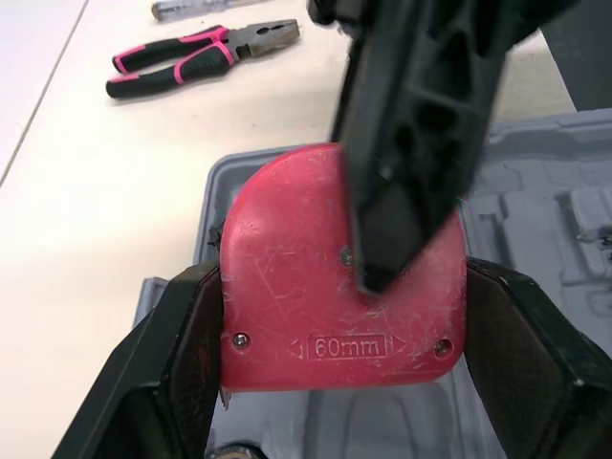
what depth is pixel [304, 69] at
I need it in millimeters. 268 mm
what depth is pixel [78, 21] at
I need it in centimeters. 38.0 cm
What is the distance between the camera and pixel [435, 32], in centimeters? 6.3 cm
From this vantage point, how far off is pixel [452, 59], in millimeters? 65 mm
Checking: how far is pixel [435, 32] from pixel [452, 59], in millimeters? 6 mm
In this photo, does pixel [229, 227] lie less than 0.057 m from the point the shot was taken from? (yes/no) no
